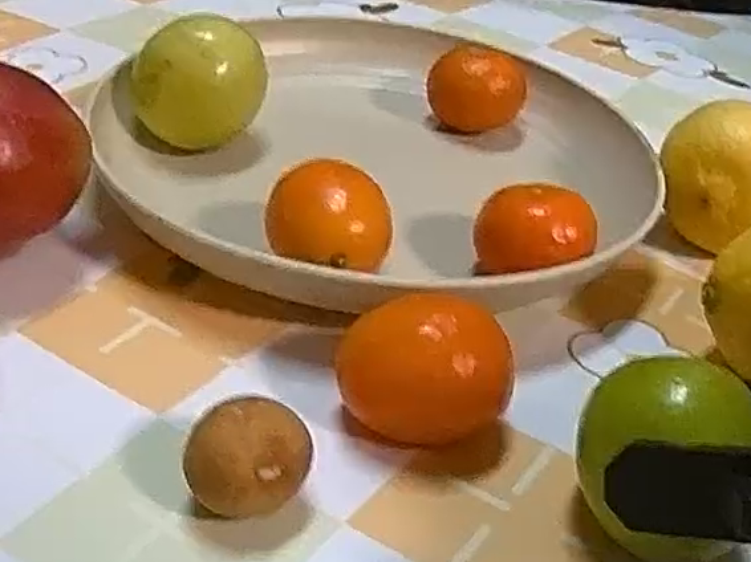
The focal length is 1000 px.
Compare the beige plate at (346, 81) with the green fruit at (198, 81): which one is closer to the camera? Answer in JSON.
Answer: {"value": "green fruit"}
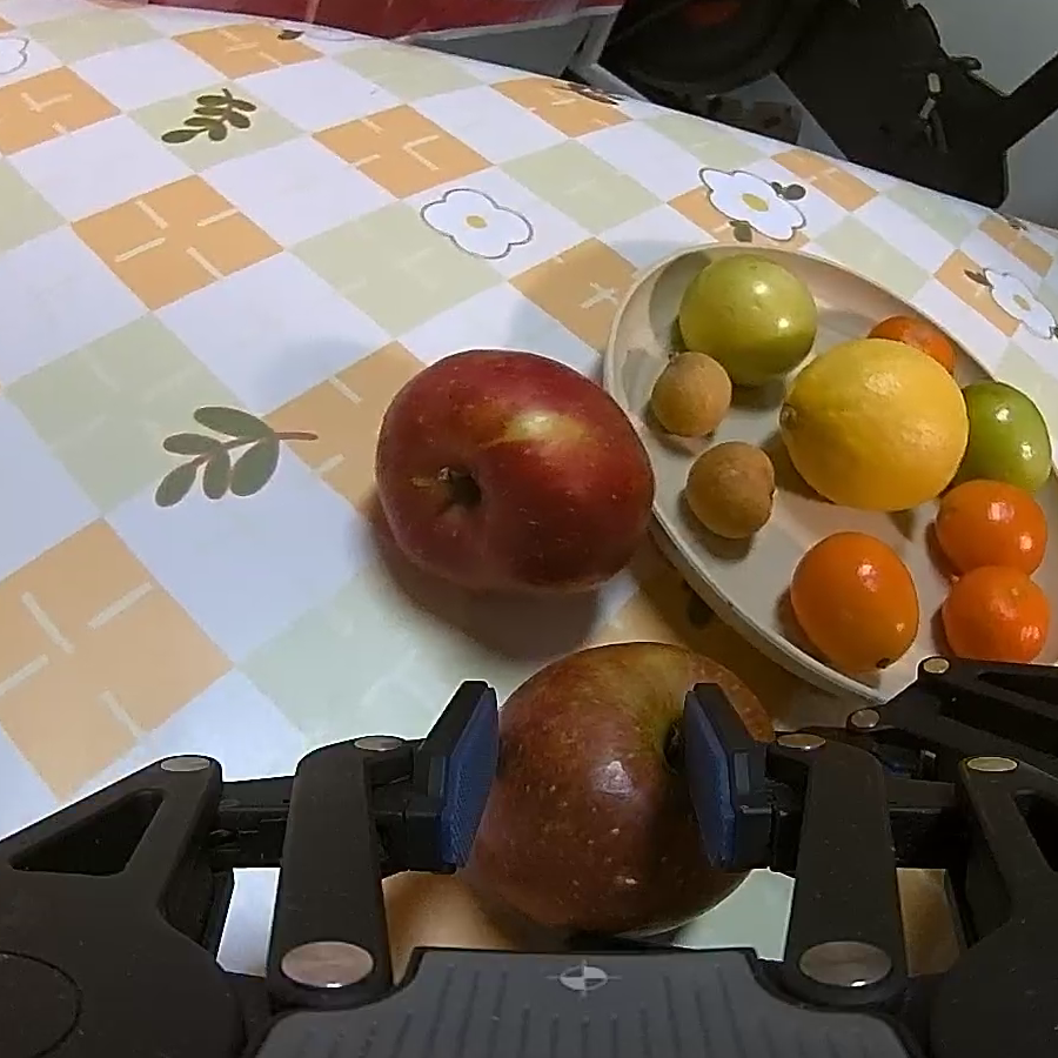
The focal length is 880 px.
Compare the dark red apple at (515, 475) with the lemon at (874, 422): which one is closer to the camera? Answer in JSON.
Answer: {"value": "dark red apple"}
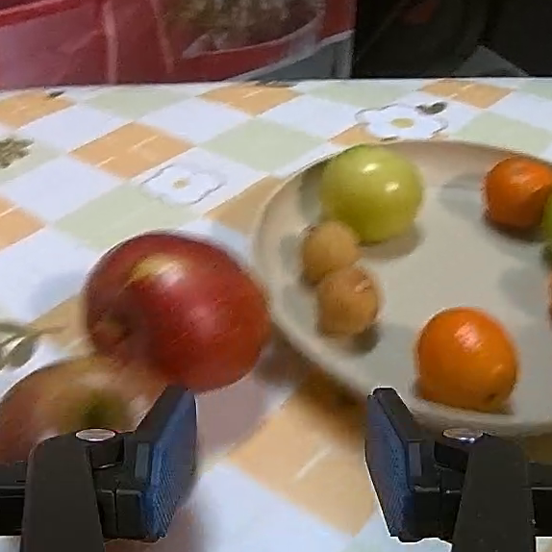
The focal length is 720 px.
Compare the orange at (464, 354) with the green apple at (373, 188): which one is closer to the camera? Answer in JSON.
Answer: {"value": "orange"}
